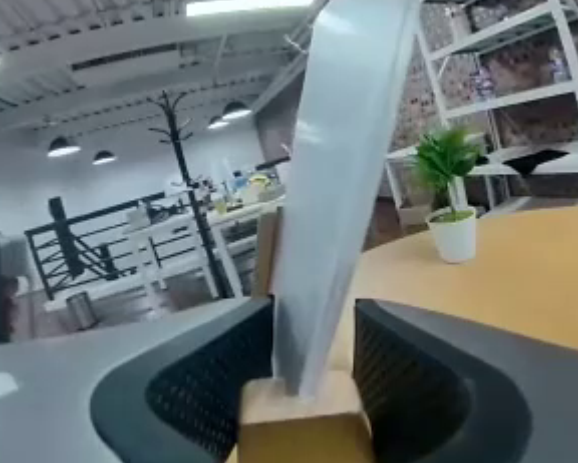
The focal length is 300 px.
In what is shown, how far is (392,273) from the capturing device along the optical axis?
26.71 inches

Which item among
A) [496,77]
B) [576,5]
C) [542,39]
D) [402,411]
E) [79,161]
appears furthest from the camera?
[79,161]

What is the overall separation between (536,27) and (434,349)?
250.0cm

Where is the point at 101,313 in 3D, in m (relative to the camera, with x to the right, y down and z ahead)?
(-2.170, 1.033, 3.382)

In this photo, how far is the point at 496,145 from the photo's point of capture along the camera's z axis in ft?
7.321

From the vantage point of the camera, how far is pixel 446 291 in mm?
536

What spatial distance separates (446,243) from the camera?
59.7cm

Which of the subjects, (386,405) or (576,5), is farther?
(576,5)

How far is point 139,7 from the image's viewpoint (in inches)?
109.35

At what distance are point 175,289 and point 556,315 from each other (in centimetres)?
369.6

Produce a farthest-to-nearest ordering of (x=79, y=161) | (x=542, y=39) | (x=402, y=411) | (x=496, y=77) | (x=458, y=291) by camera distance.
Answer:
(x=79, y=161)
(x=496, y=77)
(x=542, y=39)
(x=458, y=291)
(x=402, y=411)

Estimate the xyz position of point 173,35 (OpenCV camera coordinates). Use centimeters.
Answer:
(-155.0, -241.3, 323.4)

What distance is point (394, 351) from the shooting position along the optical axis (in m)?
0.089

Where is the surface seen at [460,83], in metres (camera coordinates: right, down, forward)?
(1.631, -1.345, 2.347)

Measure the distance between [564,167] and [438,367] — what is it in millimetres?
1993

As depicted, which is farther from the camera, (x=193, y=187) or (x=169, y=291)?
(x=169, y=291)

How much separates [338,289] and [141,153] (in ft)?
19.186

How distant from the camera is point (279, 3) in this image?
2.424 meters

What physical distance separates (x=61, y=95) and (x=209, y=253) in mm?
4270

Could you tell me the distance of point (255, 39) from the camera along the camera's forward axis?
13.843 feet

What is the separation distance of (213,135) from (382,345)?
546.7cm

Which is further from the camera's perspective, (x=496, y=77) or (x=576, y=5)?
(x=496, y=77)

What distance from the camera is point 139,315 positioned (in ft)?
10.274
